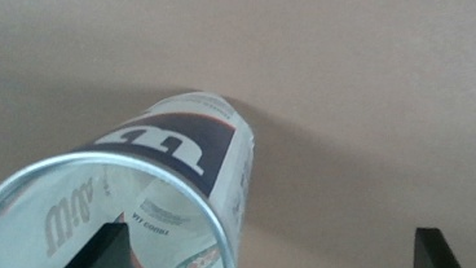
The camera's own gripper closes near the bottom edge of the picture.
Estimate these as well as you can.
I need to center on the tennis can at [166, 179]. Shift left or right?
left
